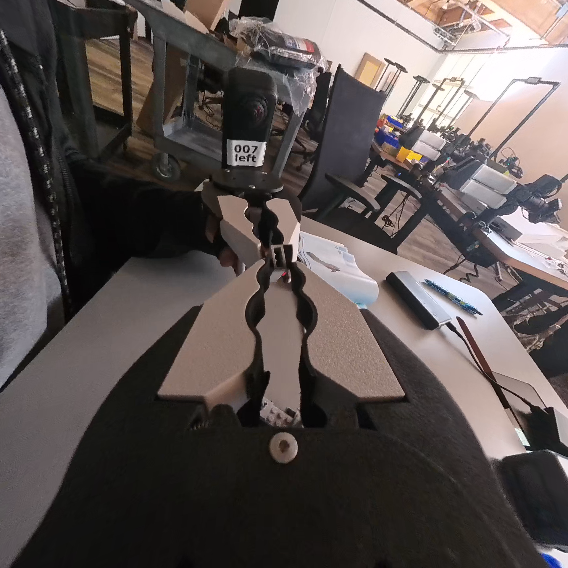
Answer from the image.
Input: Along the viewing direction, how far away is the spot at pixel (492,413)? No need to be exact. Reply in plain English.
Output: Roughly 35 cm from the viewpoint.
Input: Work out how far the spot at pixel (430,185) is from the camera's viewpoint. No need to be exact. Reply in plain English.
Output: I'd estimate 137 cm.
Input: which of the spot at pixel (51,448) and the spot at pixel (294,371) does the camera see from farther away
Reply in plain English.
Output: That's the spot at pixel (294,371).
Input: Figure out whether the spot at pixel (143,22) or the spot at pixel (239,132) is nearer the camera. Reply in plain English.
Output: The nearer one is the spot at pixel (239,132).
Input: Depth estimate for the spot at pixel (276,41), please. No need to be exact. Reply in plain English.
Output: Around 121 cm.
Input: Judging from the image, how far is the spot at pixel (492,413) from the spot at pixel (51,448)? No need to be exact. Reply in plain English.
Output: 51 cm or so.
Input: Please determine how far apart the spot at pixel (430,185) and the spot at pixel (239,132) are. No need to be exact. Reply in plain English.
Output: They're about 151 cm apart.
